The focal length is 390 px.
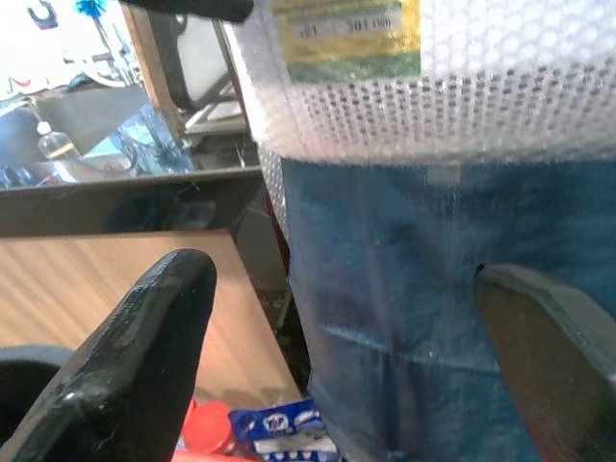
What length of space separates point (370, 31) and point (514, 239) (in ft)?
0.579

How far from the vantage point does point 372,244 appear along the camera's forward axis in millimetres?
328

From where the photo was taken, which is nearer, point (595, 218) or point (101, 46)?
point (595, 218)

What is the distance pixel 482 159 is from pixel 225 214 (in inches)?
14.03

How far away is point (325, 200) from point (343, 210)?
0.017 m

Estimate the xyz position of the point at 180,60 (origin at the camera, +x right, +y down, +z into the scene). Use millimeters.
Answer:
(-142, -183, 412)

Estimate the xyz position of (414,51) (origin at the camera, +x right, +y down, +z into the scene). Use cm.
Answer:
(5.7, -10.1, 21.7)

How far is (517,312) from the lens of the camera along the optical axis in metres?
0.080

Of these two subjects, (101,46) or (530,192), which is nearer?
(530,192)

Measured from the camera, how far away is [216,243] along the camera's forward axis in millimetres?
563

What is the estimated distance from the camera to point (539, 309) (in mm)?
72

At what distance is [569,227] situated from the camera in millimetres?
265

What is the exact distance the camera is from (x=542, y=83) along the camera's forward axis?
0.689ft

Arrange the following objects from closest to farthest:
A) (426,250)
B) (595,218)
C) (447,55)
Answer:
(447,55), (595,218), (426,250)

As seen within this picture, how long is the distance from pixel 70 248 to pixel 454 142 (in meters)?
0.666

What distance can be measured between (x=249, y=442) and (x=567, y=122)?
0.757m

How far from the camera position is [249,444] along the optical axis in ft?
2.458

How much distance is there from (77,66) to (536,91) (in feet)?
3.669

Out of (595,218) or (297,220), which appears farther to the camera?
(297,220)

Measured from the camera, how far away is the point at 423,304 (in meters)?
0.338

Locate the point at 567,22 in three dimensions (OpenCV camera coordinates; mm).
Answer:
(124, -102, 188)

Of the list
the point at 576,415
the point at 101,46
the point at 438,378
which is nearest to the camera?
the point at 576,415

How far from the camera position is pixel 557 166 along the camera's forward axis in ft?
0.798
